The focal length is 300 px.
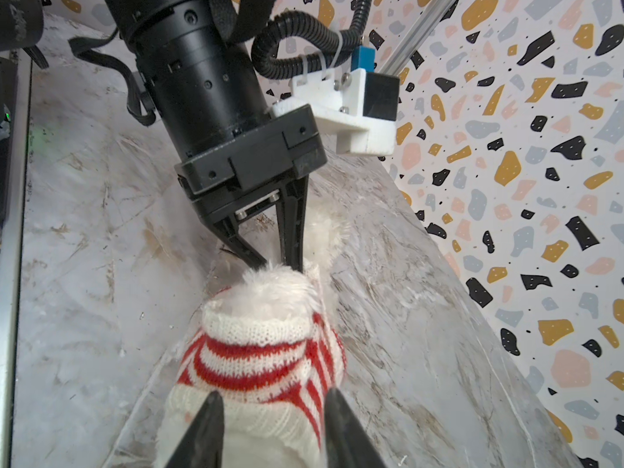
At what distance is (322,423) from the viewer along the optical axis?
0.148m

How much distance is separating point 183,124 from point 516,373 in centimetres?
67.1

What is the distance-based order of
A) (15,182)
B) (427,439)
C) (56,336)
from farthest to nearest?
(427,439), (15,182), (56,336)

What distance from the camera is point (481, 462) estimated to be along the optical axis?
0.390m

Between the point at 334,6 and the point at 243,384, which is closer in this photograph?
the point at 243,384

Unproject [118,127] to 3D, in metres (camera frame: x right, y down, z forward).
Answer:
(-0.232, -0.119, 0.330)

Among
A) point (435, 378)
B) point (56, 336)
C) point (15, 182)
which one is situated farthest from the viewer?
point (435, 378)

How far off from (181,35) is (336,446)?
0.156 meters

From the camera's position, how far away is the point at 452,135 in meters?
0.724

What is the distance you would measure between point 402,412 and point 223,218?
1.045 feet

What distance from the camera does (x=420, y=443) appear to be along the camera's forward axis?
1.138 feet

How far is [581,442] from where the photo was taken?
574mm

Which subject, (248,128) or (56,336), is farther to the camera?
(56,336)

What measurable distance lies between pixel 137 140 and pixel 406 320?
434 millimetres

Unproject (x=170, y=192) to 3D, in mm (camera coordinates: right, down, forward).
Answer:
(-163, -44, 324)

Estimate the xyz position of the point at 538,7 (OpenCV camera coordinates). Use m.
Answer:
(0.420, -0.400, 0.626)

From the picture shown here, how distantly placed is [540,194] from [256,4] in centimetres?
66.8

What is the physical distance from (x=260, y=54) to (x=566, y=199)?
651 millimetres

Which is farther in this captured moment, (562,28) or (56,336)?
(562,28)

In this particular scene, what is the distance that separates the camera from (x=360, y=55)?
0.610 feet

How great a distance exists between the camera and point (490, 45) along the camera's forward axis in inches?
26.61

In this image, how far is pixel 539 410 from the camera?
1.823 feet

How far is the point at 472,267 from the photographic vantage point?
692mm
